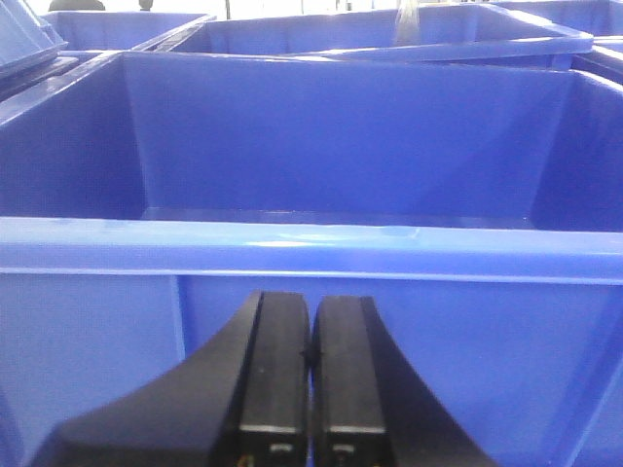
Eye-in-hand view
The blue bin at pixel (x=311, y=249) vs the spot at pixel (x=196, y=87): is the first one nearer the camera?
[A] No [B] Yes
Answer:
[B]
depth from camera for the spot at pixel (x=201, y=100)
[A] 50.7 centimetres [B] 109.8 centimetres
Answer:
[A]
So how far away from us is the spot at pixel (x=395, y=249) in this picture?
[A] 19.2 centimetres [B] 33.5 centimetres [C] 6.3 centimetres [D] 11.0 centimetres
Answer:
[A]
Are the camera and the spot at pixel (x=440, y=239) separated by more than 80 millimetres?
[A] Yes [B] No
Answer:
[A]
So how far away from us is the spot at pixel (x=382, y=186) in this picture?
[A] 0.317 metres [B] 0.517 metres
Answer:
[B]
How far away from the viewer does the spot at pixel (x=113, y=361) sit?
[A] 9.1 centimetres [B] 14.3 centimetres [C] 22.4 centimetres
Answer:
[C]
